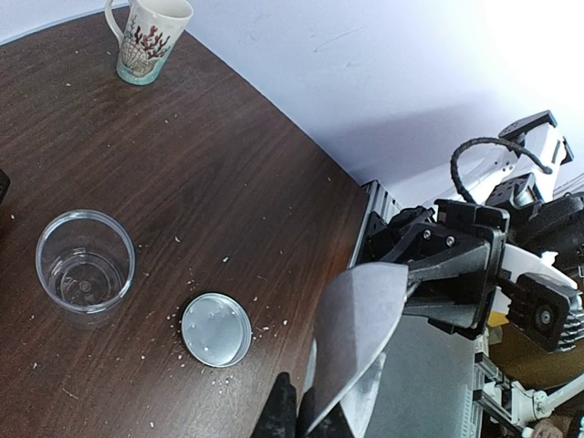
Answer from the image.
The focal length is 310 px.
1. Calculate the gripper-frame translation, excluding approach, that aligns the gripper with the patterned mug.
Left: 20 centimeters and up: 21 centimeters
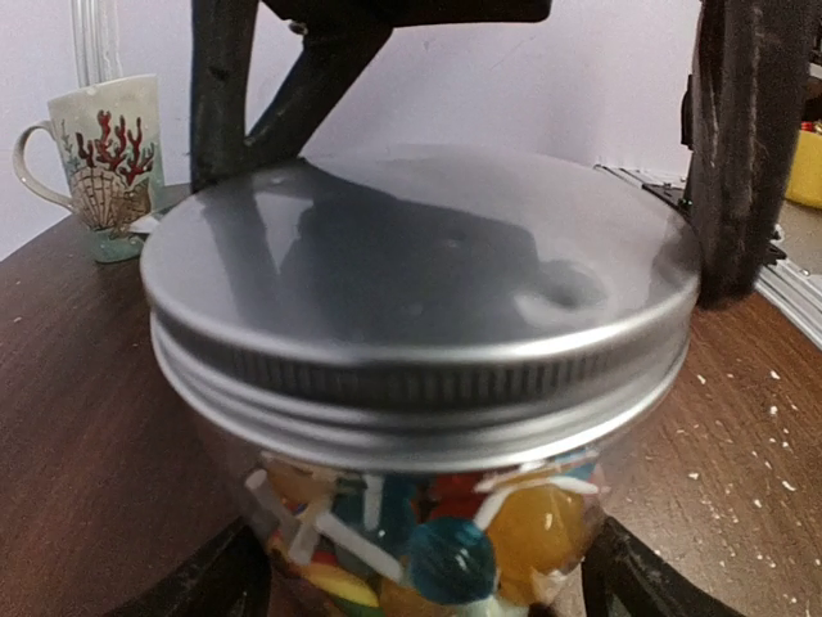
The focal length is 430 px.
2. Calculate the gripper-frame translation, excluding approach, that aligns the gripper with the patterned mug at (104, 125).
Left: 23 centimeters and up: 12 centimeters
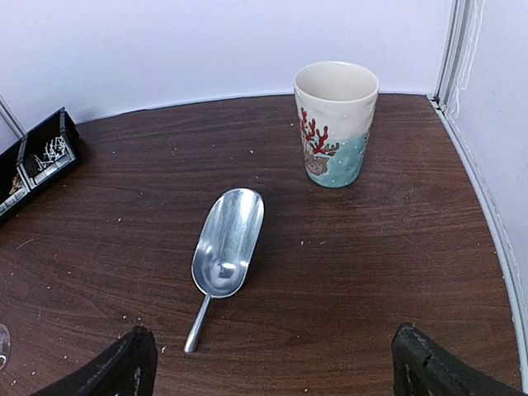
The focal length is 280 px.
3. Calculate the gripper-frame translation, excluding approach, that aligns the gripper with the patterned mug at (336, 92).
Right: 8 centimeters and up: 7 centimeters
